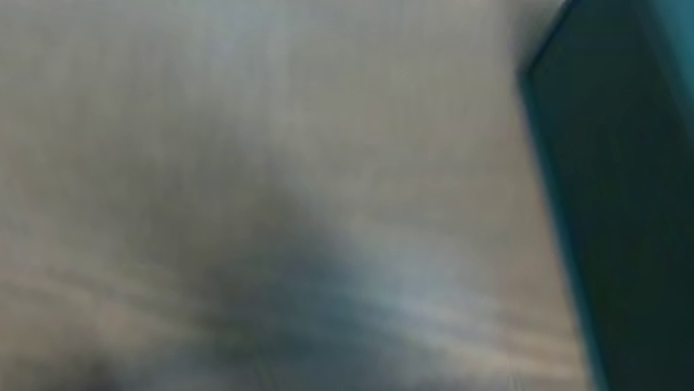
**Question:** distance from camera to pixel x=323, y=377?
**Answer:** Looks like 21.2cm.

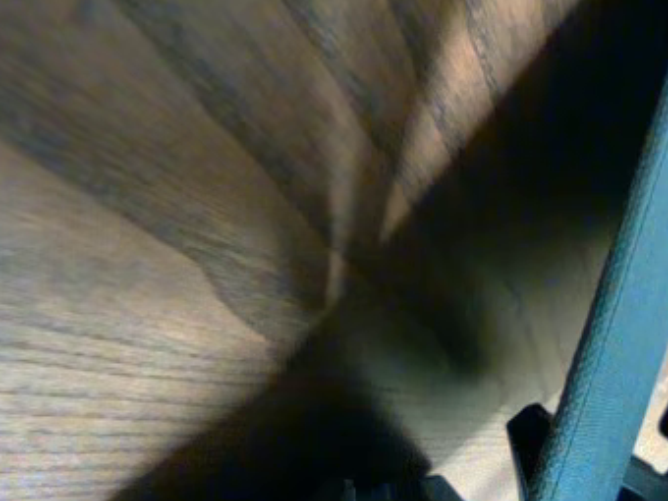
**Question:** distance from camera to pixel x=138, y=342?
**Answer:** Looks like 9.0cm.

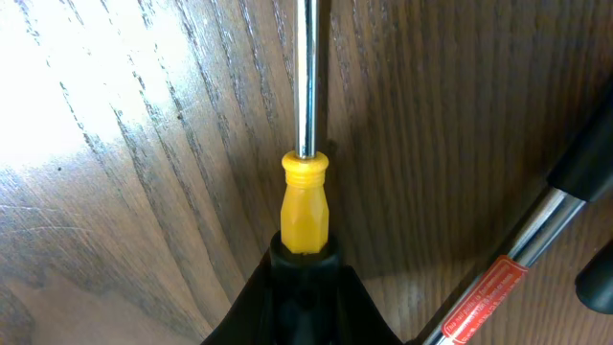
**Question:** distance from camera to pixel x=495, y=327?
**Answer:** Looks like 12.3cm.

